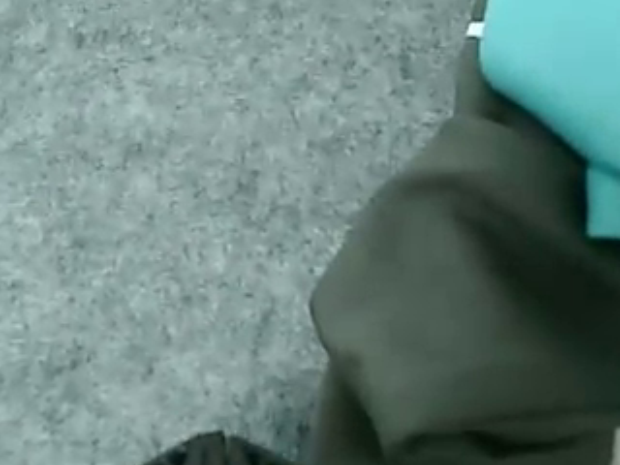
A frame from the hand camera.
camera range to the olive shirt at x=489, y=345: 13 cm.
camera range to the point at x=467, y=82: 15 cm.
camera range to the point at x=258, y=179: 19 cm.
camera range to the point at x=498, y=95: 15 cm.
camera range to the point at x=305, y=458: 16 cm.
